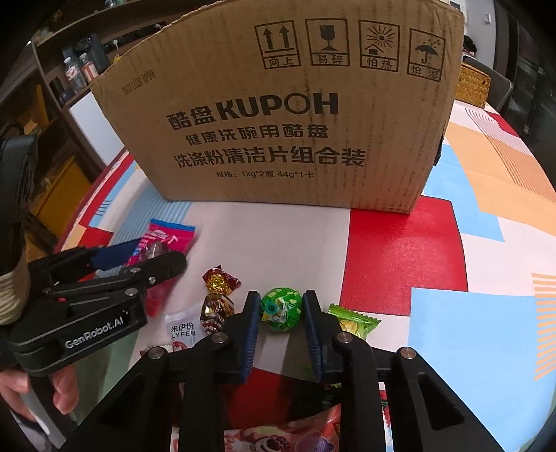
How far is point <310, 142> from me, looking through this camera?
Approximately 11.0 cm
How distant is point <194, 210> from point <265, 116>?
Approximately 12.0 cm
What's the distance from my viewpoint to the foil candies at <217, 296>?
Approximately 12.3 cm
